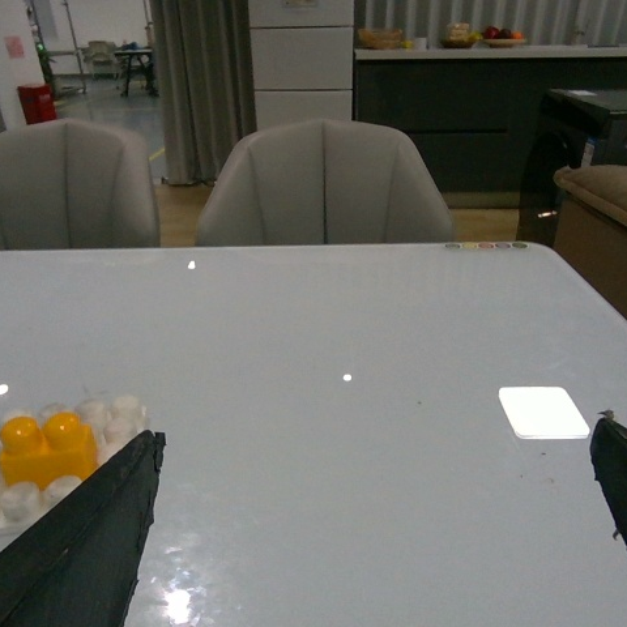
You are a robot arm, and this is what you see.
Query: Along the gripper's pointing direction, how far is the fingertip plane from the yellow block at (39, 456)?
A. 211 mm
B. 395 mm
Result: A. 211 mm
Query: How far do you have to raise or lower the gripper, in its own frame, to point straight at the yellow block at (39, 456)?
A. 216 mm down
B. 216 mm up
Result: A. 216 mm down
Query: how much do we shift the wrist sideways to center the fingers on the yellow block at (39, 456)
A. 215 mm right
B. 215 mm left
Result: B. 215 mm left
